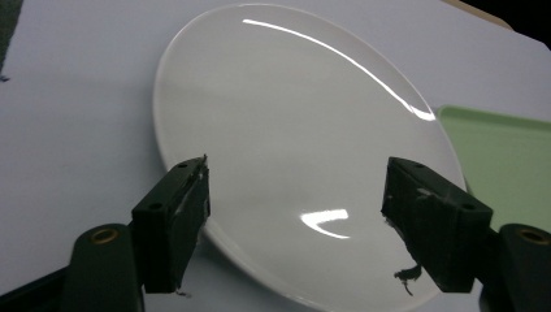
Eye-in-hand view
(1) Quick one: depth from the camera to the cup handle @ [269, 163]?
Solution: can't see any cup handle
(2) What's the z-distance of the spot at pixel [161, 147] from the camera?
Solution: 13.7 centimetres
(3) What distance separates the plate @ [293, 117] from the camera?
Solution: 18.4 centimetres
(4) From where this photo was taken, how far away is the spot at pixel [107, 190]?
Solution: 12.9 centimetres
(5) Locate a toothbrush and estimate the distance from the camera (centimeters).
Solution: not visible
